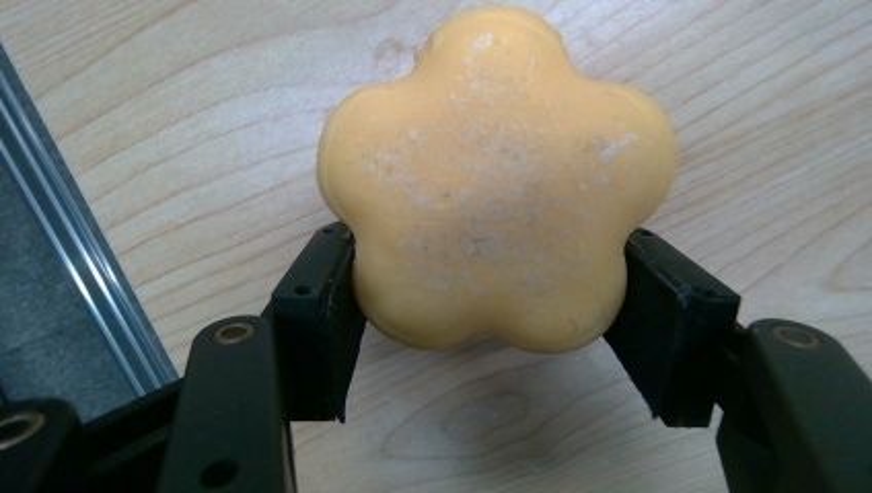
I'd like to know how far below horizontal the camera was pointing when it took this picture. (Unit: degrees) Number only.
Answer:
79
